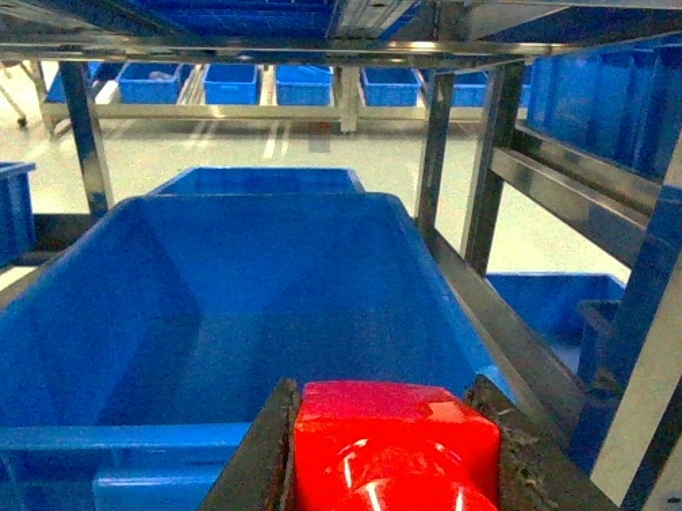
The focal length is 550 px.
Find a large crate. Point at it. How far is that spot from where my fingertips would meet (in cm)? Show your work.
Where the fingertips would meet: pixel (381, 397), depth ≈ 10.1 cm
Large crate: pixel (207, 180), depth ≈ 106.5 cm
Forward = object depth − fingertip depth = 106.5 − 10.1 = 96.4 cm
Right of the fingertips ≈ -25.5 cm
Down from the fingertips ≈ -20.7 cm
Total distance = √(forward² + right² + down²) = √(96.4² + (-25.5)² + (-20.7)²) = 101.8 cm
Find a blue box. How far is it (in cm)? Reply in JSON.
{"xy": [198, 300], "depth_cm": 70.7}
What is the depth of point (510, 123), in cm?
98.1
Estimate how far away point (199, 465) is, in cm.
27.2
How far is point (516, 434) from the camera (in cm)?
8.1
